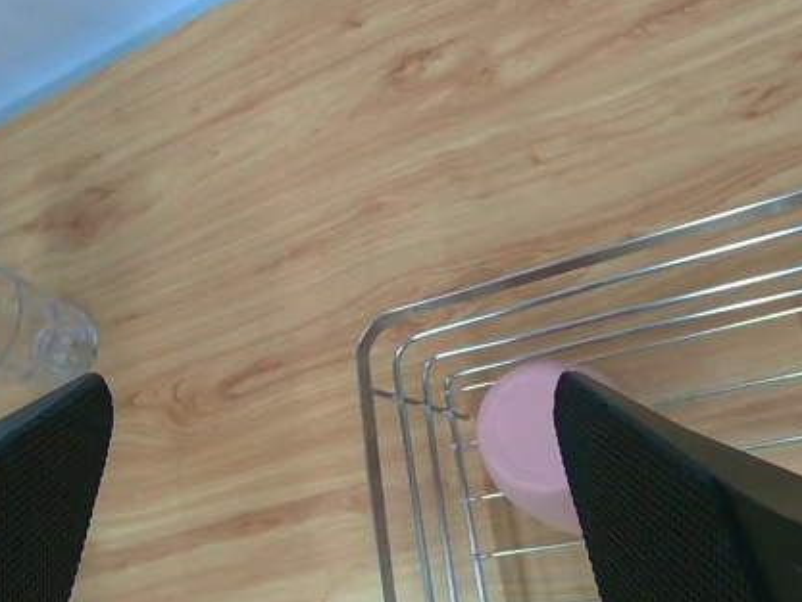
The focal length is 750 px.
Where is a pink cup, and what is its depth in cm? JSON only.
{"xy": [520, 447], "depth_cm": 29.5}
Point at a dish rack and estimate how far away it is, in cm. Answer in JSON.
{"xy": [789, 326], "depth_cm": 38.4}
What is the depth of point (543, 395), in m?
0.298
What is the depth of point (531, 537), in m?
0.407
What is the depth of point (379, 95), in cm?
54.4
